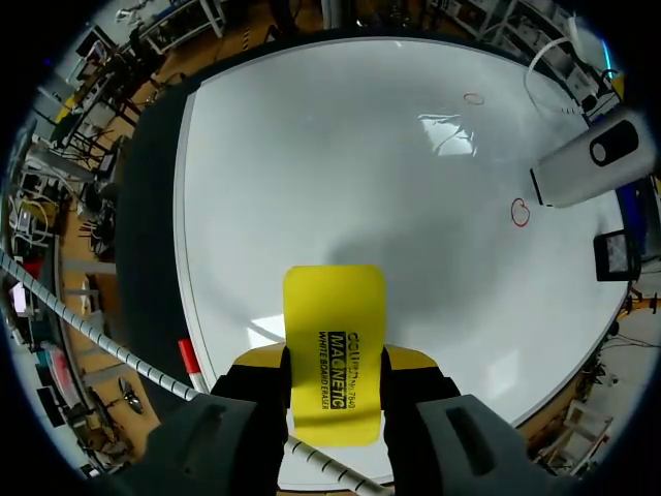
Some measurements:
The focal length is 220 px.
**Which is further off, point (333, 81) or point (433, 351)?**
point (333, 81)

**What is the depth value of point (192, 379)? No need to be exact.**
6 inches

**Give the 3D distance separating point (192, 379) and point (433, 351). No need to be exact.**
9 inches

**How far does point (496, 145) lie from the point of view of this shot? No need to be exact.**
7 inches

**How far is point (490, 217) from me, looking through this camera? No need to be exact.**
7 inches

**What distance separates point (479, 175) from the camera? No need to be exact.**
7 inches

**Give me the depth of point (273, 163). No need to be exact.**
7 inches

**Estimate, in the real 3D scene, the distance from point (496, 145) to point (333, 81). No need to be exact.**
8 inches

